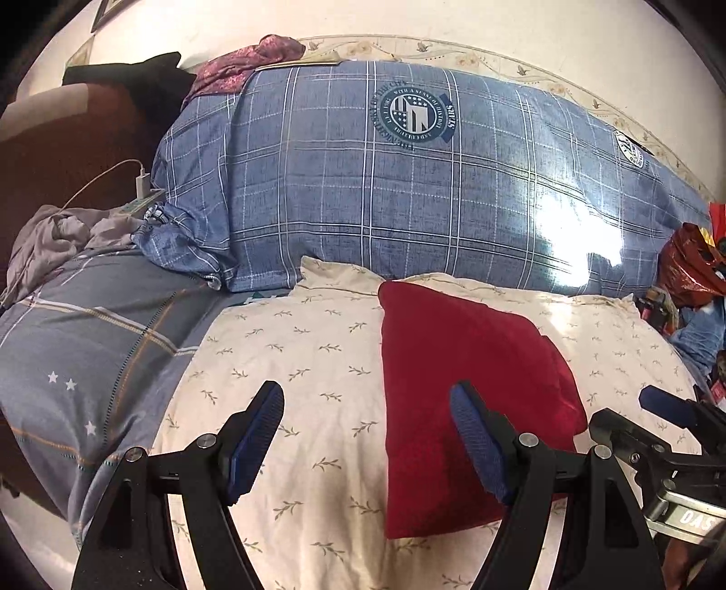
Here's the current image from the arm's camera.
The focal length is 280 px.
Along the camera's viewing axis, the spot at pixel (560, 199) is 18.8 inches out.
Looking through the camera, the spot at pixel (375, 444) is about 9.9 inches away.
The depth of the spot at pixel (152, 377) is 12.3 inches.
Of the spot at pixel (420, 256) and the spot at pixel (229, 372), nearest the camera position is the spot at pixel (229, 372).
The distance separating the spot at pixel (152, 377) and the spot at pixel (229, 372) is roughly 5.2 inches.
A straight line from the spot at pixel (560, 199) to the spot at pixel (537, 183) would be 2.7 inches long.
